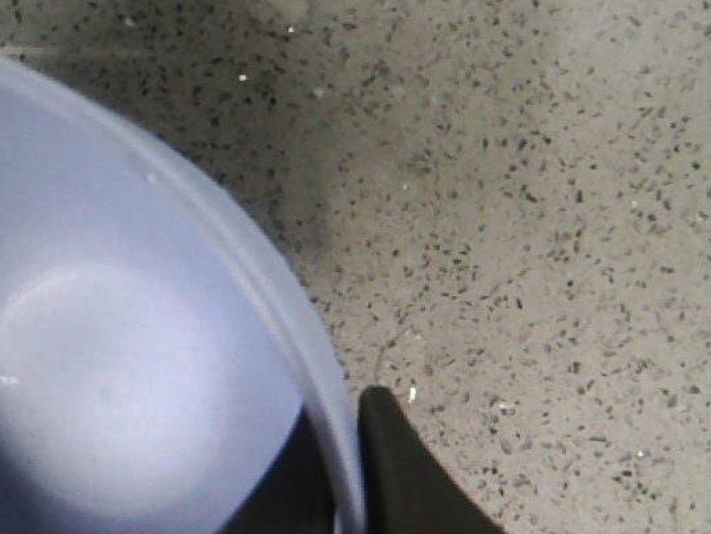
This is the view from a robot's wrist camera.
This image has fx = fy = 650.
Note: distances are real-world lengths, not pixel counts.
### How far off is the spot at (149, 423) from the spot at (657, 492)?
Best guess: 5.3 inches.

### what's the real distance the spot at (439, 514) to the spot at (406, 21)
5.3 inches or so.

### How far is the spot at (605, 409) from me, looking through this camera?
Somewhere near 7.0 inches.

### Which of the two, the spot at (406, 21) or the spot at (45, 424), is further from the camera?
The spot at (406, 21) sits farther back.

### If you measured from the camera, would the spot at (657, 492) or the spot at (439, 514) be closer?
The spot at (439, 514) is closer.

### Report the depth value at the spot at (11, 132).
4.5 inches or so.

